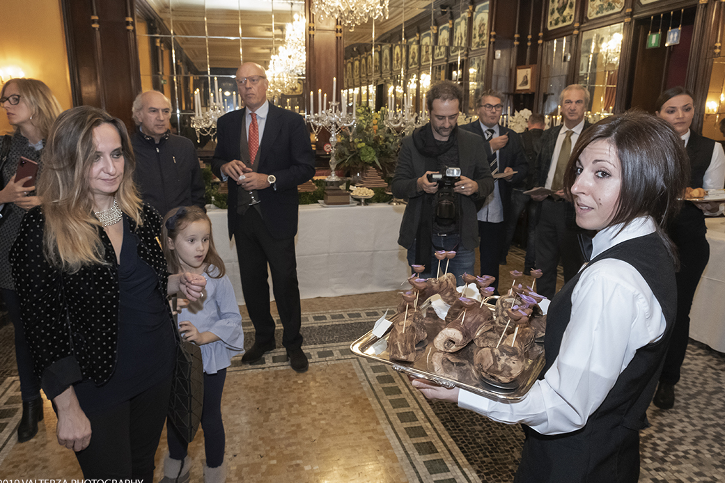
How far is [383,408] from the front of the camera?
2680 mm

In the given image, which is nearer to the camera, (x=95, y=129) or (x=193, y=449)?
(x=95, y=129)

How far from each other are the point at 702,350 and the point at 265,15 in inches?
261

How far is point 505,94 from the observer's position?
7.66 metres

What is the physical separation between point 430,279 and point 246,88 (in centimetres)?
183

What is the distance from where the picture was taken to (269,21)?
686 cm

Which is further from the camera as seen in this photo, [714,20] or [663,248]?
[714,20]

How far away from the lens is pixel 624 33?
18.8 ft

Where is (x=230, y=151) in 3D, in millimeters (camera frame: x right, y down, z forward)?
(-862, -590, 3044)

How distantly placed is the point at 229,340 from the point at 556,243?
2.47 m

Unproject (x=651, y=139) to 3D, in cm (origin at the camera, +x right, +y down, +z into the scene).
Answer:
(60, -21, 97)

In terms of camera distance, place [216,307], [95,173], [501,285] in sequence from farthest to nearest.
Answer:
[501,285] > [216,307] > [95,173]

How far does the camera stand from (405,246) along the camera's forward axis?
9.47 ft

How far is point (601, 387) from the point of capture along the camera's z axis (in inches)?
37.8

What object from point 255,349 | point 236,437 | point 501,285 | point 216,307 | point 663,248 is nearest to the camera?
point 663,248

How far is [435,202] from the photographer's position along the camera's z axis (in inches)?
105

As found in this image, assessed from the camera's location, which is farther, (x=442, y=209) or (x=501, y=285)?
(x=501, y=285)

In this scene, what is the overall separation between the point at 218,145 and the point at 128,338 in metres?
2.01

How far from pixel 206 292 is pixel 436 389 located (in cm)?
107

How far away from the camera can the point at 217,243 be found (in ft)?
13.0

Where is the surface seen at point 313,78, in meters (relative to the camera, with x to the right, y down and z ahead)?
(-0.74, -2.43, 6.97)

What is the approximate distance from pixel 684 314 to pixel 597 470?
6.70ft

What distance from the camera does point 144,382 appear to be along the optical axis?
1.40 m
